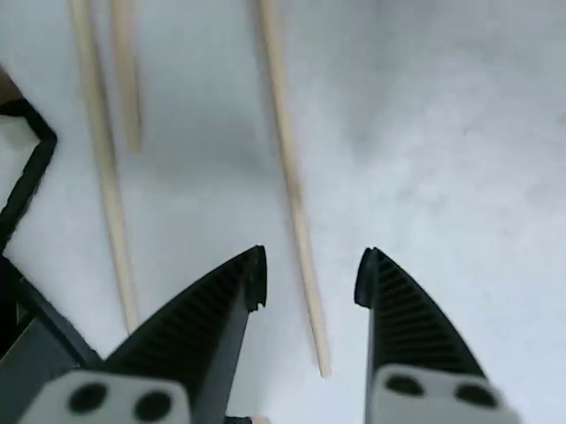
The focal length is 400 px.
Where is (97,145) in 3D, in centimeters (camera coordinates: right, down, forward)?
(-7.1, -2.4, 14.6)

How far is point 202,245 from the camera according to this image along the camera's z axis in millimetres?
164

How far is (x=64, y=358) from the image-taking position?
0.187m

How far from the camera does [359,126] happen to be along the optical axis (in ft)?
0.463

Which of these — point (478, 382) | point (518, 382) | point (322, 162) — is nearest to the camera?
point (478, 382)

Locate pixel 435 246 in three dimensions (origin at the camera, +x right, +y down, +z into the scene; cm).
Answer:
(5.9, 1.4, 16.3)

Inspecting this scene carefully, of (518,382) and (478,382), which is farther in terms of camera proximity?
(518,382)

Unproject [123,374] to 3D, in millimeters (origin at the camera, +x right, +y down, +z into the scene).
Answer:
(-34, 33, 81)

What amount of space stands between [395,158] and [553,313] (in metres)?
0.106

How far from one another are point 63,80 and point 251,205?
0.077 m

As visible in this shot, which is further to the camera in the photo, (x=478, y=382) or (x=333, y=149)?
(x=333, y=149)

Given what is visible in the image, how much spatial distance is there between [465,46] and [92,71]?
0.123 metres

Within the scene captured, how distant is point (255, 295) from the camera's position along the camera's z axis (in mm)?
125

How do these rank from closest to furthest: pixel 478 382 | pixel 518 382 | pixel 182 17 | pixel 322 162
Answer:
pixel 478 382 → pixel 182 17 → pixel 322 162 → pixel 518 382

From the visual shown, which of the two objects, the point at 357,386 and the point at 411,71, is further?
the point at 357,386

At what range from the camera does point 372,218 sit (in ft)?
0.516

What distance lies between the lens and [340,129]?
5.58 inches

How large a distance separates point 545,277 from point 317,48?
0.439 ft

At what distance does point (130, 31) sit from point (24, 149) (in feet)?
0.181

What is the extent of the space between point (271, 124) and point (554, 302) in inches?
5.72

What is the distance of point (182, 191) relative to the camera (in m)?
0.153

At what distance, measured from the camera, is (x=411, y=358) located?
86 mm

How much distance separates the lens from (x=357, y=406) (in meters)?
0.208
